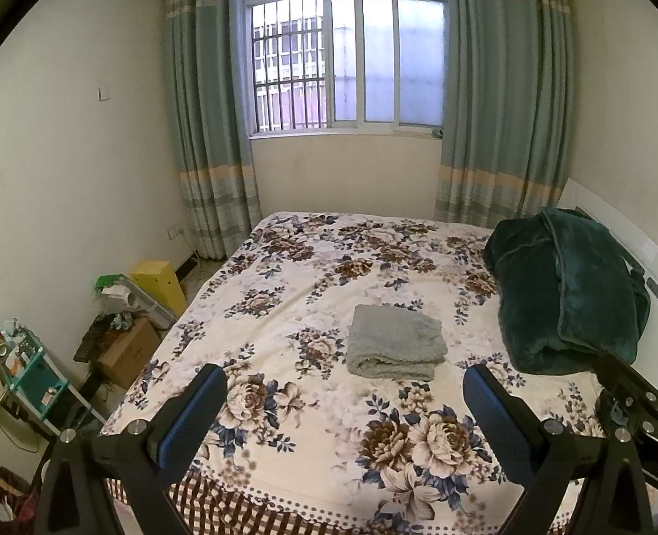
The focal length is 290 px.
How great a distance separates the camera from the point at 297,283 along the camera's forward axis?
3.917 feet

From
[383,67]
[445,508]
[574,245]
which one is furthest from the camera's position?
[383,67]

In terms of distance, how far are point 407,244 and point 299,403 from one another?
0.969 meters

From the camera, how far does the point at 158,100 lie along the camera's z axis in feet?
5.039

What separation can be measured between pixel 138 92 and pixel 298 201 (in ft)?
4.757

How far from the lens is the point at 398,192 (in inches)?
70.52

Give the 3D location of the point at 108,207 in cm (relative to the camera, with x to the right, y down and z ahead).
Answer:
(-136.8, -38.5, 136.3)

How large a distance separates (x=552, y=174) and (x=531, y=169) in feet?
0.568

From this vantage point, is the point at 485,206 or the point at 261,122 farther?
the point at 261,122

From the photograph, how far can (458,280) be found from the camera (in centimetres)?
115.2

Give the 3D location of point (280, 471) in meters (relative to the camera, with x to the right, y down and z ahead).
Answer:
(-0.125, 0.490, 0.558)

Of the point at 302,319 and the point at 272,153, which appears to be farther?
the point at 272,153

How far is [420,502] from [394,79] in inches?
80.73

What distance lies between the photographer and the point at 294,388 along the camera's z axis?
77.6 centimetres

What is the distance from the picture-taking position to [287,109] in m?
1.881

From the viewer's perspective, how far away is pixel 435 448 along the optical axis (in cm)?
59.0

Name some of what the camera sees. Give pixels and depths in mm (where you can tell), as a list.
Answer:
- floral bedspread (295, 291): 1149 mm
- yellow bin (161, 282): 1581 mm
- teal shelf (32, 380)
- dark green blanket (566, 291): 667 mm

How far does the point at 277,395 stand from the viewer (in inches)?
29.68
